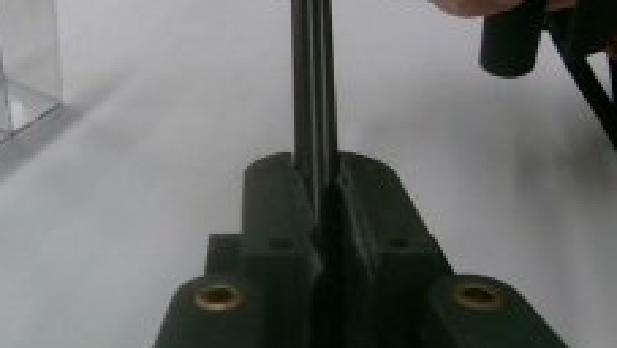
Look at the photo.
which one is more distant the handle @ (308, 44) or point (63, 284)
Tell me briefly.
It would be point (63, 284).
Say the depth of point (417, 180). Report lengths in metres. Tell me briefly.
Looks like 0.32 metres.
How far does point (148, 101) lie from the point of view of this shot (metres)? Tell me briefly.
It's 0.34 metres away.
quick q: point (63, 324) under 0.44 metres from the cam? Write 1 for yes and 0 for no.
1
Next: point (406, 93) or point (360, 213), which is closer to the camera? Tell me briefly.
Point (360, 213) is the nearer one.
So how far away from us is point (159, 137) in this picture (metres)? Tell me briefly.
Point (159, 137) sits about 0.31 metres away.
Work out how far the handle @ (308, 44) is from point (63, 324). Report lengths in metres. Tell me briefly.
Roughly 0.17 metres in a straight line.
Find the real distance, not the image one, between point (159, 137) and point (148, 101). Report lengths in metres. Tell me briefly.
About 0.04 metres, straight-line.
